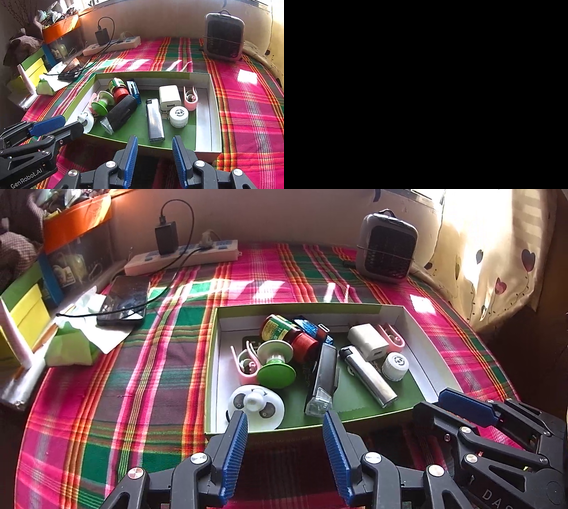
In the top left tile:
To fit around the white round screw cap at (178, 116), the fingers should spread 2.7cm.
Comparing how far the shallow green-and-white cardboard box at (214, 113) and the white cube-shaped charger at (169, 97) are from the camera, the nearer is the shallow green-and-white cardboard box.
